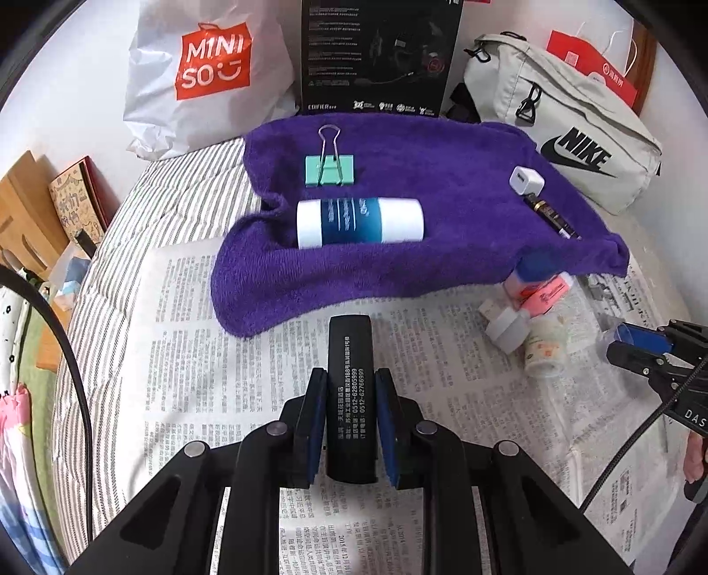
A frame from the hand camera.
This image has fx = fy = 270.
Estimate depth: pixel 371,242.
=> about 0.153 m
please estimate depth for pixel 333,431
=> about 0.105 m
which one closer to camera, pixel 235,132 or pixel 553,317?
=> pixel 553,317
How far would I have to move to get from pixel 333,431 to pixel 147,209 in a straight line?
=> about 0.280 m
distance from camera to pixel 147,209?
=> about 0.214 m
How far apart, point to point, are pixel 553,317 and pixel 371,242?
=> about 0.121 m
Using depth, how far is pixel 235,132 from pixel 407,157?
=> about 0.216 m
